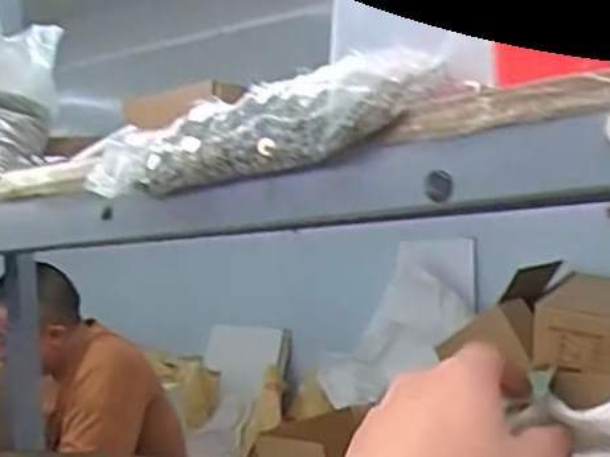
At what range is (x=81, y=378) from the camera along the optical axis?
69.81 inches

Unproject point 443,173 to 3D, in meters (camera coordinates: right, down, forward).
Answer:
(0.060, -0.024, 0.356)

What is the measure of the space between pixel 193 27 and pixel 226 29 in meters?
0.09

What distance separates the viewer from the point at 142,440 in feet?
5.97

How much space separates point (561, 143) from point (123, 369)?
1548 millimetres

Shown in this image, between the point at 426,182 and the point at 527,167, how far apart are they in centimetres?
4.6

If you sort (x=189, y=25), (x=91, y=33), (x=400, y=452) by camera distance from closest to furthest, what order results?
1. (x=400, y=452)
2. (x=91, y=33)
3. (x=189, y=25)

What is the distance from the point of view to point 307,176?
397 millimetres

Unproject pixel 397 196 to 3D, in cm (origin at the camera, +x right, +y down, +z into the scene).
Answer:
(4.2, -1.5, 37.4)

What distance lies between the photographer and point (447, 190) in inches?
14.06

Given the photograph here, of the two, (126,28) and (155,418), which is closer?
(126,28)

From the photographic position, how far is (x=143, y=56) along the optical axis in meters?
1.61

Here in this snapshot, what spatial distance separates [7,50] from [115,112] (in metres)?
0.86

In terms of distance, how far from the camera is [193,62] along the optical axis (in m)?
1.73

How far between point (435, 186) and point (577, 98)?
0.229ft

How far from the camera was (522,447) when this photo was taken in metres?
0.32

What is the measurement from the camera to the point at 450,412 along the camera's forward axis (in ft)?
1.02

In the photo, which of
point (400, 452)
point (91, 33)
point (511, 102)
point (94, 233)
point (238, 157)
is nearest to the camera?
point (400, 452)

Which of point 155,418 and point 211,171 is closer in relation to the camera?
point 211,171

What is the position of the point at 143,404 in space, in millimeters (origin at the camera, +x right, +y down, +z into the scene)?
(-348, 382, 1795)

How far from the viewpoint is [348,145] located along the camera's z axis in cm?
36.6

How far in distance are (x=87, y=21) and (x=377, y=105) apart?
1.22 meters

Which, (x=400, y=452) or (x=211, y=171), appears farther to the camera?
(x=211, y=171)
